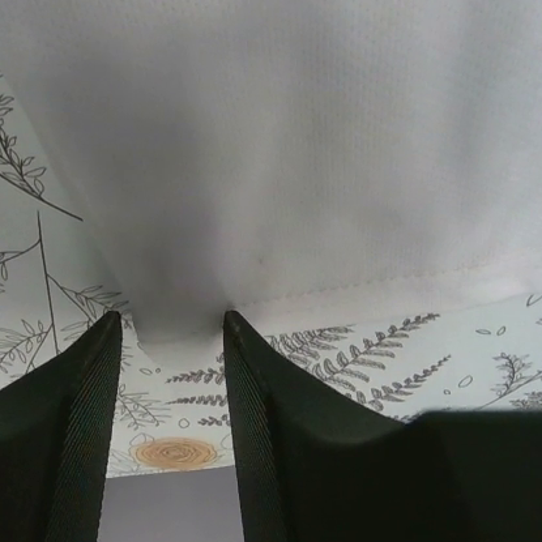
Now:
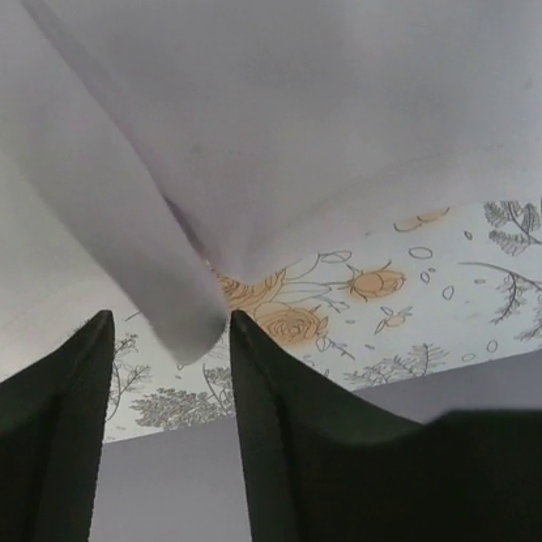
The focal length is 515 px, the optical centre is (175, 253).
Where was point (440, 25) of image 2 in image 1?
out of view
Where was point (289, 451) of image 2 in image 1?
on the gripper
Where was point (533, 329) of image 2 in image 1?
out of view
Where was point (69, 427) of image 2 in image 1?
on the gripper
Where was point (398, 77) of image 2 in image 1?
out of view
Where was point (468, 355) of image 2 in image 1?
out of view
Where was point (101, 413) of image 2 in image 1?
on the gripper
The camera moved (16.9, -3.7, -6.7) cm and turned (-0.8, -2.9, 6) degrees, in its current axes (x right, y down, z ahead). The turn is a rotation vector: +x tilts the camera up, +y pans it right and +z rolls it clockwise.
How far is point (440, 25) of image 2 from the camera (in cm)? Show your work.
Match in image 1: out of view, so can't triangulate
Depth ≈ 11.4 cm
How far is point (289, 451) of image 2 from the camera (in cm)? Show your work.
Match in image 1: it moves with the camera, so can't triangulate
Depth ≈ 6.7 cm
